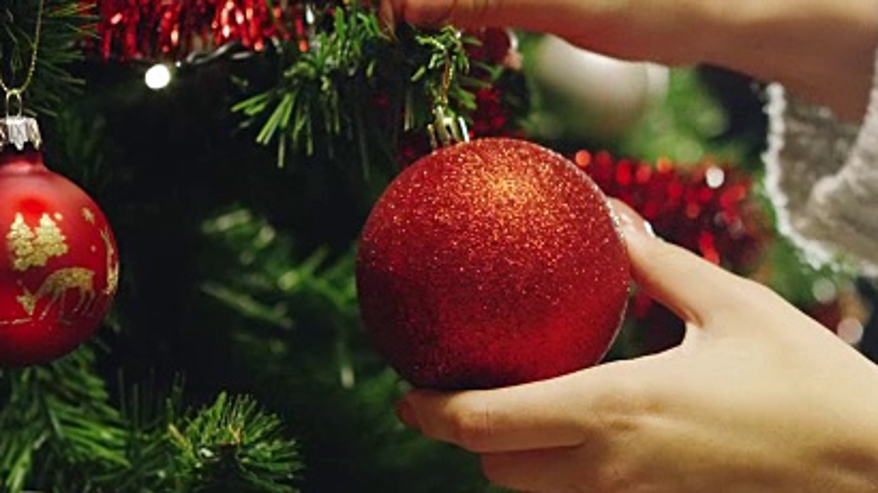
Prompt: What distance is the red ornament with gold pattern @ (16, 258) from the camera at, in centimeters? No need to be exact.
Response: 69 centimetres

